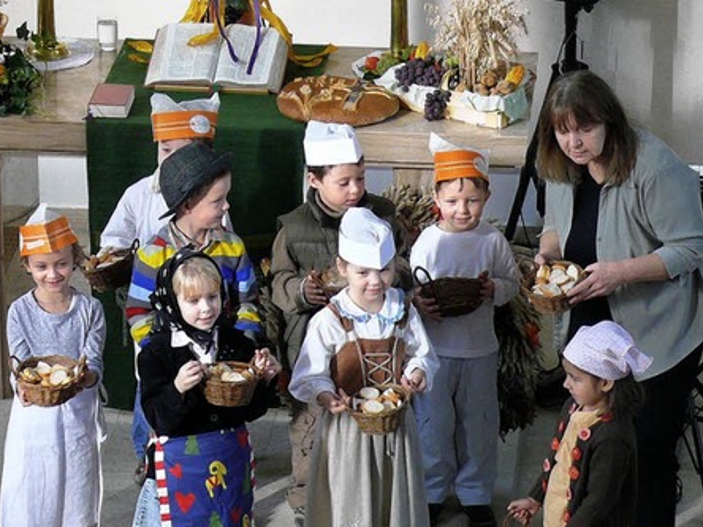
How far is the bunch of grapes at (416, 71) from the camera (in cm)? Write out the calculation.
Opposite edges: (394, 74), (445, 71)
Actual size ~ 18.9 cm
Size in pixels = sqrt((445 - 394)**2 + (74 - 71)**2) = 51 px
Focal length ~ 2020 px
Distance = focal length * actual size / size in pixels = 2020 * 18.9 / 51 = 748.6 cm
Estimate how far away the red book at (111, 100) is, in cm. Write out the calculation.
Opposite edges: (88, 101), (134, 101)
Actual size ~ 16.5 cm
Size in pixels = 134 - 88 = 46 px
Distance = focal length * actual size / size in pixels = 2020 * 16.5 / 46 = 724.6 cm
